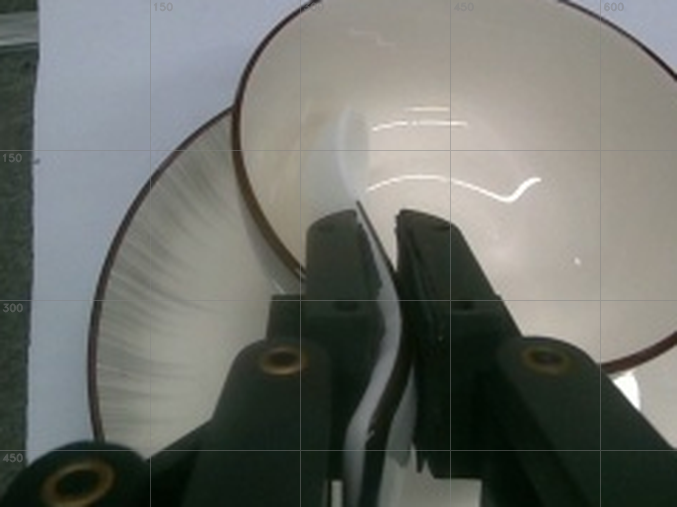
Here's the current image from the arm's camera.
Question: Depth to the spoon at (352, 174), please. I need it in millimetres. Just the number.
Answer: 134

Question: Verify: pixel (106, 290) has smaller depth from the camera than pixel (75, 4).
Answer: Yes.

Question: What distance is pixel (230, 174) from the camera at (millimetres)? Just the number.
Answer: 190

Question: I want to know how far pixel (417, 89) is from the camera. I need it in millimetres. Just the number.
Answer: 189

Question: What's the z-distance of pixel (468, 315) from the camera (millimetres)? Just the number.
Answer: 80

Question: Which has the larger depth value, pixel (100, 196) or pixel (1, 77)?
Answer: pixel (1, 77)

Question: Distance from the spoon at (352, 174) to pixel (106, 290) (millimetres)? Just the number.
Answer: 71

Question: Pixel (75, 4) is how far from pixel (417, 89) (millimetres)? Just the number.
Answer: 153

